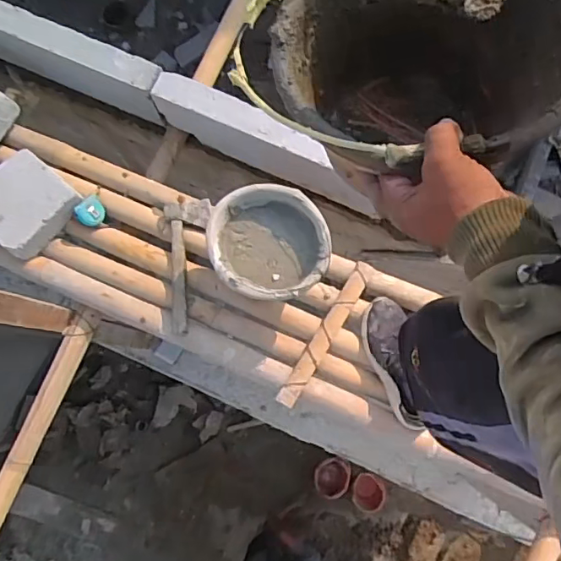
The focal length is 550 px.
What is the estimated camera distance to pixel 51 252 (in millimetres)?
1335

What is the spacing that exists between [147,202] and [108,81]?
0.316 m

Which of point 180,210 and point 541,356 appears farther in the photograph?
point 180,210

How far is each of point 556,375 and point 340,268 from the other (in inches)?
39.85

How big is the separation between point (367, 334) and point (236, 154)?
1.896 ft

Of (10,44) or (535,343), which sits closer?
(535,343)

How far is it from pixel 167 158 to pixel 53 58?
358 millimetres

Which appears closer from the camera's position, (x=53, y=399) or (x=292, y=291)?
(x=292, y=291)

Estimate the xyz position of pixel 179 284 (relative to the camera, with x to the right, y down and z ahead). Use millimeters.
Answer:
(-235, 7, 1293)

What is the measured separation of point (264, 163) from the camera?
1.406m

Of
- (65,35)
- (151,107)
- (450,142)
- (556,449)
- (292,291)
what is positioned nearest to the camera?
(556,449)

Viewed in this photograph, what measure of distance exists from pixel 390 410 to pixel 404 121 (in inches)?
29.87

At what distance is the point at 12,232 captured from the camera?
1291 mm

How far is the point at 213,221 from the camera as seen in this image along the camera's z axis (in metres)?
1.176

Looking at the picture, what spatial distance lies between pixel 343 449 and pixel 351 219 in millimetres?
860

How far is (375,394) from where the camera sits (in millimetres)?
1251

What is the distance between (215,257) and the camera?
1.171 metres

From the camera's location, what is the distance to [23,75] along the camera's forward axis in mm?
1561

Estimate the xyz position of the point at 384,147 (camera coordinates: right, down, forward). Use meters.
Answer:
(0.084, -0.107, 0.429)

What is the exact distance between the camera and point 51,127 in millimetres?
1870

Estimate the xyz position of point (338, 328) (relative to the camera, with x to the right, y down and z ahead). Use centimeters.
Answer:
(13.6, 11.0, 127.6)

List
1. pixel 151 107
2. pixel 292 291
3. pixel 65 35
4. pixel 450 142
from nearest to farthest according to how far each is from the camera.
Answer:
pixel 450 142 → pixel 292 291 → pixel 65 35 → pixel 151 107

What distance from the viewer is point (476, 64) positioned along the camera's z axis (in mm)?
650
